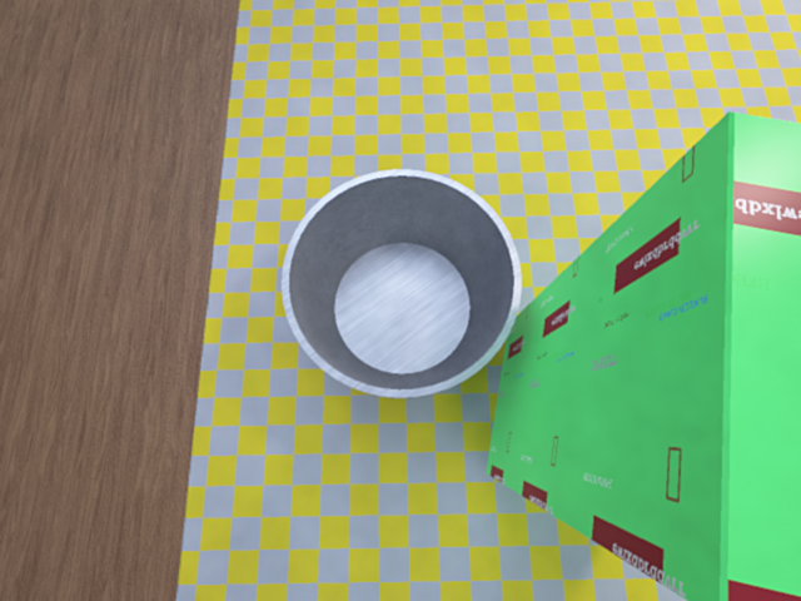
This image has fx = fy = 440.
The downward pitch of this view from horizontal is 74 deg.
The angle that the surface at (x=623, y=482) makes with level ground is 90 deg.
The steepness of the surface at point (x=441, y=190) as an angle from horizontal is 88 deg.
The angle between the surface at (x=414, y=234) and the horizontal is 65 deg.
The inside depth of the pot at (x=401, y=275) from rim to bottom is 68 millimeters.
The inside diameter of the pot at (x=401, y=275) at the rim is 130 millimeters.
